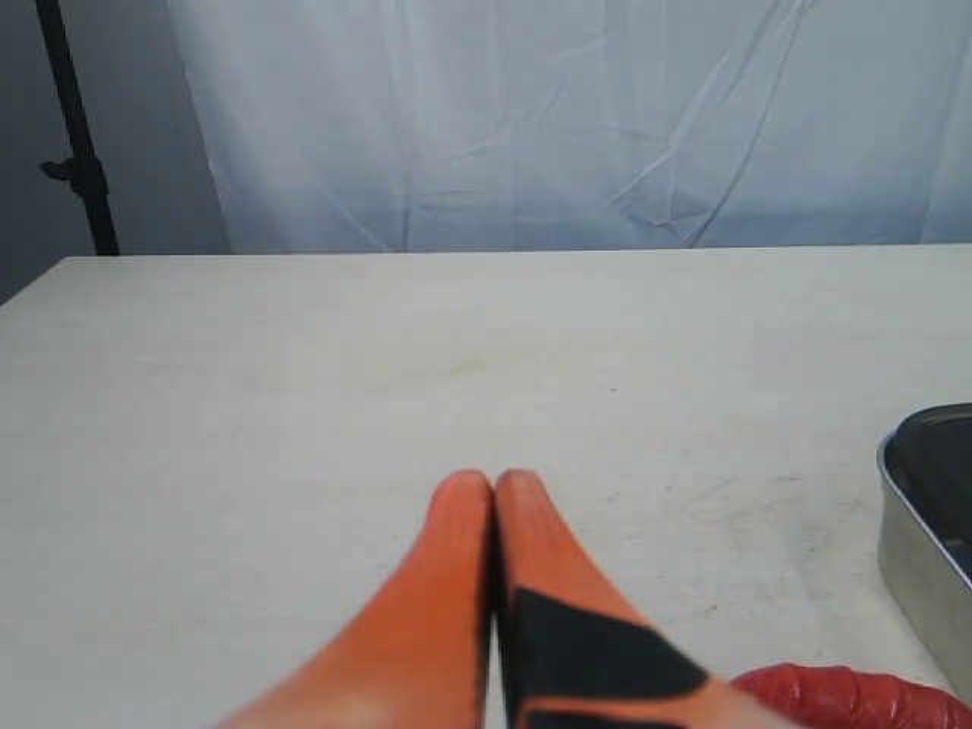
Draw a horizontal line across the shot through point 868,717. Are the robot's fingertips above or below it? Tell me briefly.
The robot's fingertips appear above point 868,717 in the shot.

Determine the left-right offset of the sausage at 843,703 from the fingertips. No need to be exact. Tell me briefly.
Just about 5 inches to the right.

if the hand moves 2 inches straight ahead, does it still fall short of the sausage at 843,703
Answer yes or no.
Yes.

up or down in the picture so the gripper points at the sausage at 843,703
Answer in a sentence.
It has to go down to point at the sausage at 843,703.

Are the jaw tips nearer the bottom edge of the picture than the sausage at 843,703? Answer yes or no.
No.

